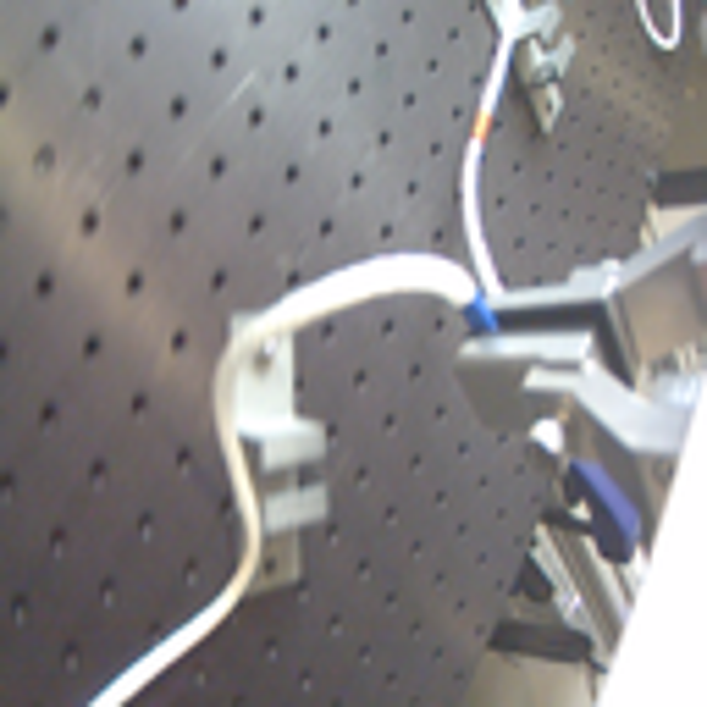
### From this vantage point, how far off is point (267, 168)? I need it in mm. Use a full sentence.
The depth of point (267, 168) is 238 millimetres.

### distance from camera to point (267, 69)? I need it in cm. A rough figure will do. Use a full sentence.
The range from the camera to point (267, 69) is 24 centimetres.

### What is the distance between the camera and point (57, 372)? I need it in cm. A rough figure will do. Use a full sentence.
Point (57, 372) lies at roughly 19 centimetres from the camera.

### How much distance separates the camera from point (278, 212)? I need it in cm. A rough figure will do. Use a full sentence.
Point (278, 212) appears at a camera distance of 24 centimetres.

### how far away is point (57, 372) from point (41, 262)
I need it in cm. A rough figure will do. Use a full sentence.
The real-world distance between point (41, 262) and point (57, 372) is approximately 3 centimetres.

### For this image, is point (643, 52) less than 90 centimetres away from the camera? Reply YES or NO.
YES.

